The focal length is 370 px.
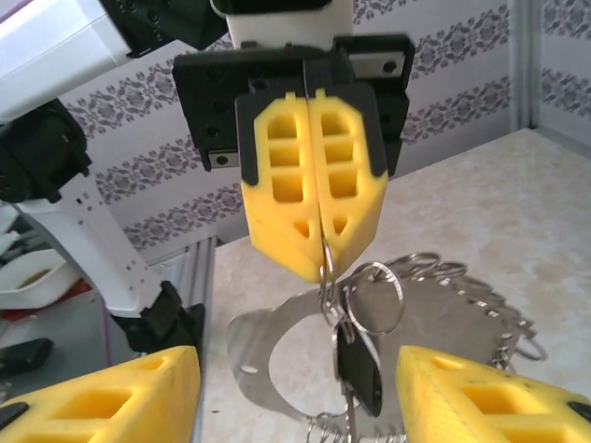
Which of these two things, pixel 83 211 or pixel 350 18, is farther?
pixel 83 211

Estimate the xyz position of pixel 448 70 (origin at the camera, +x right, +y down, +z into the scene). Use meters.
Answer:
(0.303, -0.299, 0.723)

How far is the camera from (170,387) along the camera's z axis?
0.075 metres

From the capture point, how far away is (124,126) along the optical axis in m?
0.695

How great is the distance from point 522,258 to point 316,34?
0.492 metres

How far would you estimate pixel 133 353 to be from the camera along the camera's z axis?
0.634 m

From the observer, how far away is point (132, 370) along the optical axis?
2.99 inches

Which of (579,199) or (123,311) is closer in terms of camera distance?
(123,311)

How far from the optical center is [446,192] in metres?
0.684

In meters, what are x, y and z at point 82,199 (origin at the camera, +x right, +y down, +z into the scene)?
(-0.234, -0.025, 0.401)

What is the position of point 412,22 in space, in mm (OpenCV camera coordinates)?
(213, -362, 667)

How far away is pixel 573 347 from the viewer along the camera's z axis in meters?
0.398

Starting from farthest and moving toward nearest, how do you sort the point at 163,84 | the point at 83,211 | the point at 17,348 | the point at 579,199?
the point at 17,348
the point at 163,84
the point at 579,199
the point at 83,211

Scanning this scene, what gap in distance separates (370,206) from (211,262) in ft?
2.267

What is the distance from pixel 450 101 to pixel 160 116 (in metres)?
0.583

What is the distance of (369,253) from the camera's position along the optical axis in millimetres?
629

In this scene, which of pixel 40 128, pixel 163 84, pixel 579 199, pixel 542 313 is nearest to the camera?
pixel 40 128

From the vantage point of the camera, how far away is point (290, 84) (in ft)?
0.462

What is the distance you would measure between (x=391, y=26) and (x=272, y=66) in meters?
0.626

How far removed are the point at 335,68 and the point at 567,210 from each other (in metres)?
0.570

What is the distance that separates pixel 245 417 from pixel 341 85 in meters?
0.460

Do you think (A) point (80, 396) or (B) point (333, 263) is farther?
(B) point (333, 263)

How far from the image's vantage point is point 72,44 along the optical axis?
24.7 cm
